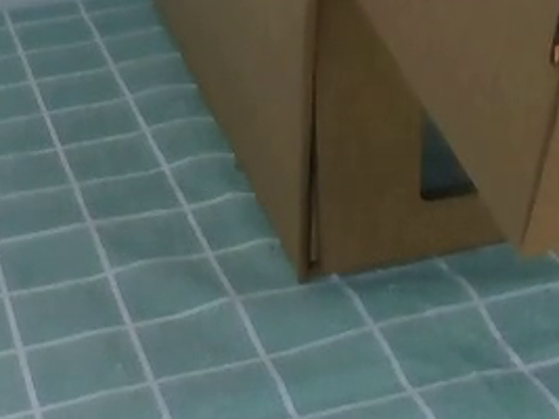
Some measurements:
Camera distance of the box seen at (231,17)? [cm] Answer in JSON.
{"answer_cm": 59.1}
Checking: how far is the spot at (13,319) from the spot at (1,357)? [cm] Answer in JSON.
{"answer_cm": 2.5}
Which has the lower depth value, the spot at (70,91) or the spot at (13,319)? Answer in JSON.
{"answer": "spot at (13,319)"}
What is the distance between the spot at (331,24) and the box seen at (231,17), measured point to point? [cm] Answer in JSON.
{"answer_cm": 11.9}
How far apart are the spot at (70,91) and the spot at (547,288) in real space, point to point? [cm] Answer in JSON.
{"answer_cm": 29.2}
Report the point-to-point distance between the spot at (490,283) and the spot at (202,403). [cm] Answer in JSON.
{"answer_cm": 14.2}
